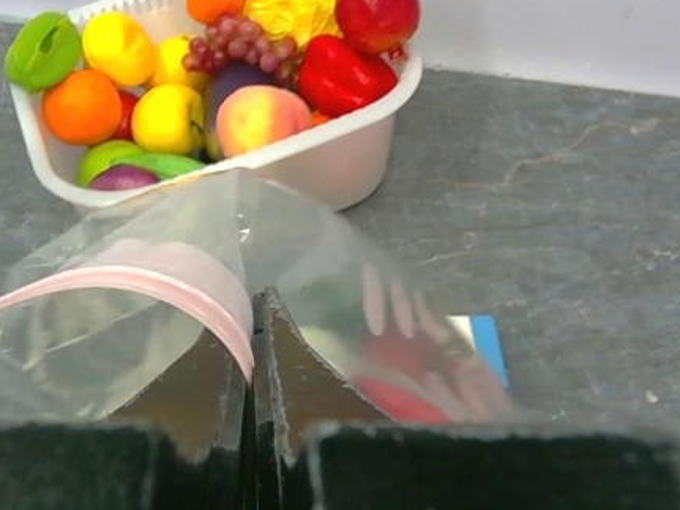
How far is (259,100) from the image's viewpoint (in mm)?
553

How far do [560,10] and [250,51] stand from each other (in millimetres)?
353

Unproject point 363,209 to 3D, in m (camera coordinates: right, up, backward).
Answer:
(0.022, 0.047, -0.698)

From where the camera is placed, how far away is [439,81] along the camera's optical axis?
82.5 cm

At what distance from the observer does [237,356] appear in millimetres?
102

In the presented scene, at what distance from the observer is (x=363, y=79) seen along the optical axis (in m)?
0.58

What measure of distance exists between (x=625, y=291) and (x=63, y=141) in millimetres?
530

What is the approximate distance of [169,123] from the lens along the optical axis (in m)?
0.63

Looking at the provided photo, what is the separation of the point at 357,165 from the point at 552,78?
0.34 m

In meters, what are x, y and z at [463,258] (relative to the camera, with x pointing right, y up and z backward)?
(0.114, -0.002, -0.663)

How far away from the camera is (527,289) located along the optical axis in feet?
2.11

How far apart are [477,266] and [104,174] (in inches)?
13.73

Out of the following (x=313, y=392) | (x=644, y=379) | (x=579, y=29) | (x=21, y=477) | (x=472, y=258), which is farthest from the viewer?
(x=579, y=29)

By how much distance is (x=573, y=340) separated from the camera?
24.06 inches

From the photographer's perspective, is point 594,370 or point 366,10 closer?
point 366,10

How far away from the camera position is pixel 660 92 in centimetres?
79.1

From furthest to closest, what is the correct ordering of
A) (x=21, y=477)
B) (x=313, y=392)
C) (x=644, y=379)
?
(x=644, y=379) → (x=313, y=392) → (x=21, y=477)

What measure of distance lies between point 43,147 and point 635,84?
24.85 inches

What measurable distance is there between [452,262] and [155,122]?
31.1cm

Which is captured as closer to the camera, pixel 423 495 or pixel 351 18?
pixel 423 495

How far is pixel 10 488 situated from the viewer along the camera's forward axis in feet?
0.10

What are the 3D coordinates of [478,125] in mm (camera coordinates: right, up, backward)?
(152, 145, -778)

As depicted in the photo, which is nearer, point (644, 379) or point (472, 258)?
point (644, 379)
